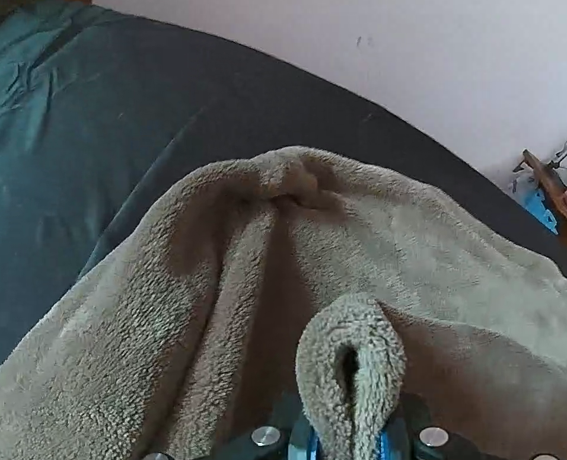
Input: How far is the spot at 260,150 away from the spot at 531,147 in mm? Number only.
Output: 1604
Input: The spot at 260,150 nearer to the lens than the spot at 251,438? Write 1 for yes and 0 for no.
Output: 0
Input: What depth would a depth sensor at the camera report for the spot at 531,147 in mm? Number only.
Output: 1365
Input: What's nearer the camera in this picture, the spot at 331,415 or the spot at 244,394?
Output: spot at 331,415
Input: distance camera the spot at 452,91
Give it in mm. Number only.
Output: 1308
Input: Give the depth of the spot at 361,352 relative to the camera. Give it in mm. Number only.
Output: 88
